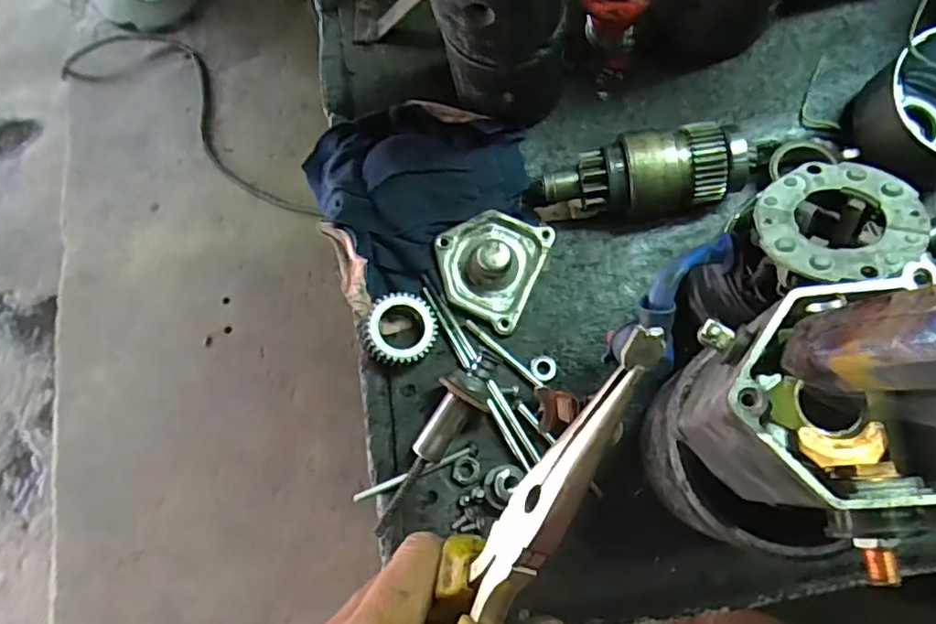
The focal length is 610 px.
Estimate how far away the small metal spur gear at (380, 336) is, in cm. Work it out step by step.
Endpoints: (361, 328), (438, 328)
Physical size ≈ 5.2 cm
Size in the image = 438 − 361 = 77 px
Distance from the camera = focal length × physical size / size in the image = 610 × 5.2 / 77 = 41.2 cm
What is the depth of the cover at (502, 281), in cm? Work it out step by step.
Endpoints: (545, 225), (496, 333)
Physical size ≈ 8.1 cm
Size in the image = √((545 − 496)² + (333 − 225)²) = 119 px
Distance from the camera = focal length × physical size / size in the image = 610 × 8.1 / 119 = 41.5 cm
